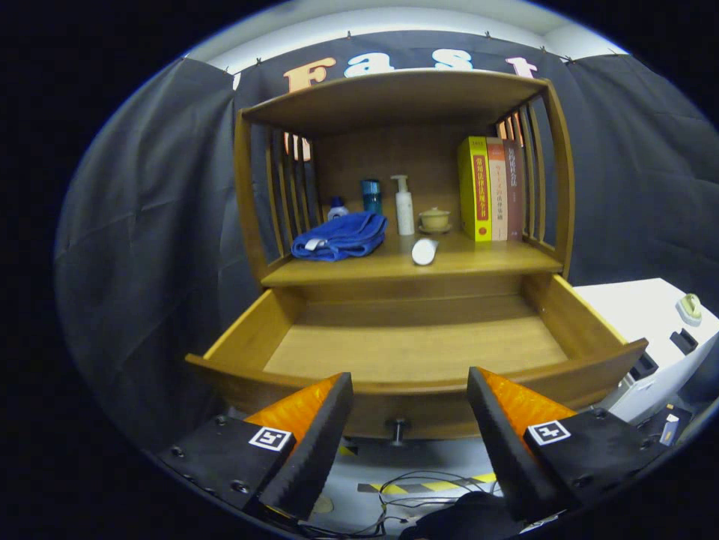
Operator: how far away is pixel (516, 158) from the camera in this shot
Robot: Around 40.3 centimeters.
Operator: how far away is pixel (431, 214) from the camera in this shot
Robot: Around 58.6 centimeters.
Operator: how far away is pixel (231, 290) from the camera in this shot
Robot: Around 95.9 centimeters.
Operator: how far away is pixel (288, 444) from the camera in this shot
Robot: Around 6.5 centimeters.
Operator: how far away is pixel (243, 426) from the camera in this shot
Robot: Around 7.1 centimeters.
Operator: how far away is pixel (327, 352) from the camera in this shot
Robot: Around 41.9 centimeters.
